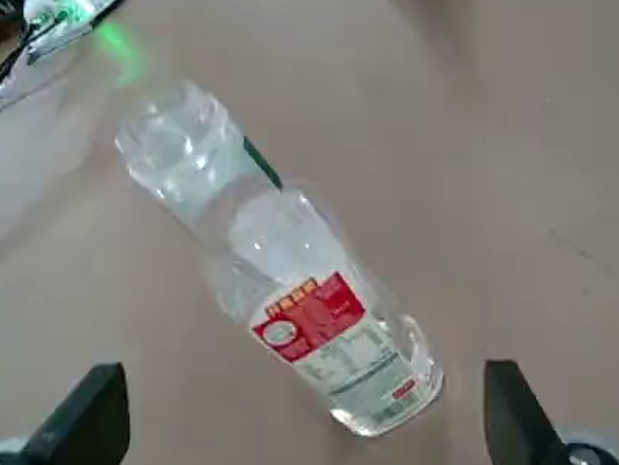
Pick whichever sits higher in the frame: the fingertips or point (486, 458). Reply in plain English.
In the frame, the fingertips appear higher than point (486, 458).
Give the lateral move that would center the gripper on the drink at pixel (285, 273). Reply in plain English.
0.015 meters left to line up with the drink at pixel (285, 273).
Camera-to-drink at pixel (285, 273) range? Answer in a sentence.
Its depth is about 0.239 meters.
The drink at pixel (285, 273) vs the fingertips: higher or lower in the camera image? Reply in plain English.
In the camera image, the drink at pixel (285, 273) appears higher than the fingertips.
